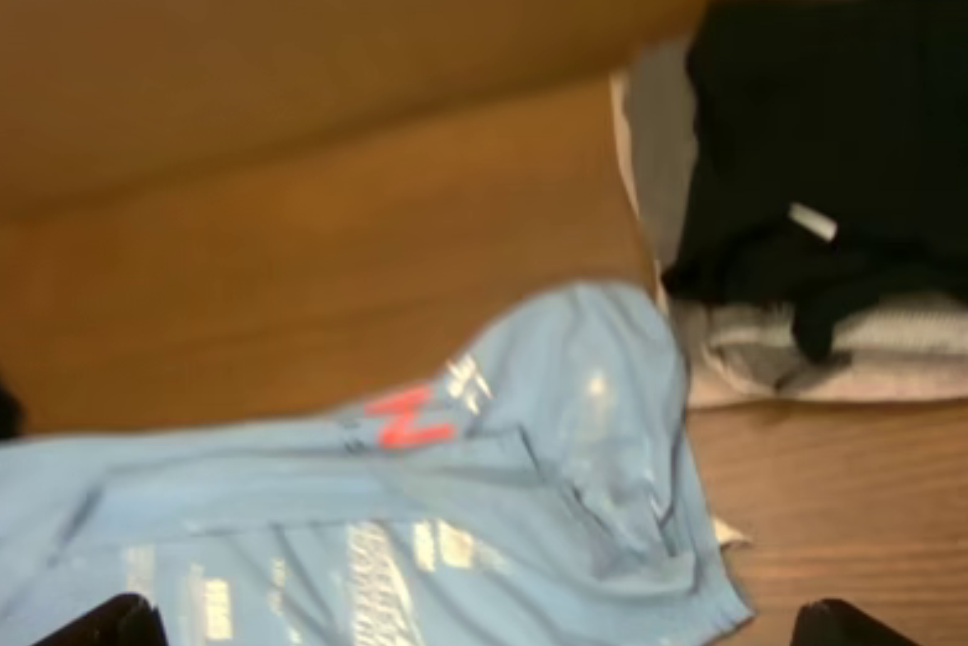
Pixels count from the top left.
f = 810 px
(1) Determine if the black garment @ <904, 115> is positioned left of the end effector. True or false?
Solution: False.
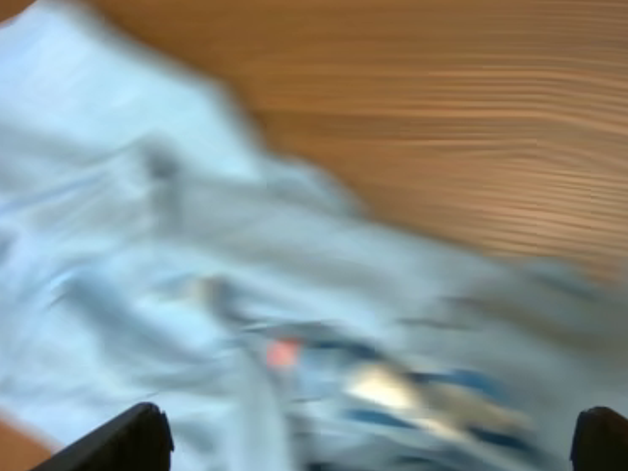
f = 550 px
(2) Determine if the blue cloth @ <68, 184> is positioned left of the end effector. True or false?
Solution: True.
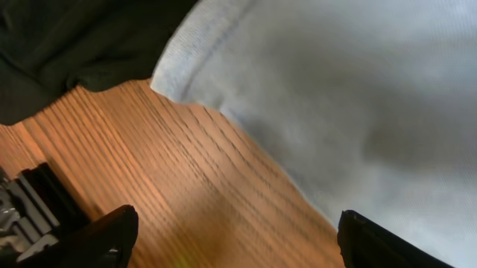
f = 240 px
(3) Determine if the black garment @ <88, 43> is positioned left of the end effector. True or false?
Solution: True.
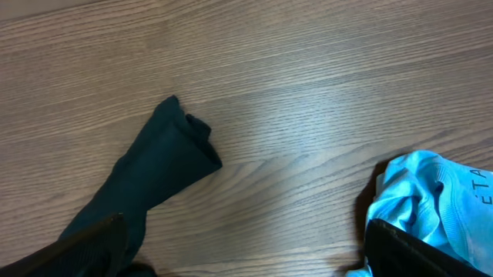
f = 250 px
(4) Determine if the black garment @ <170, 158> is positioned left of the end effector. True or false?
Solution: True.
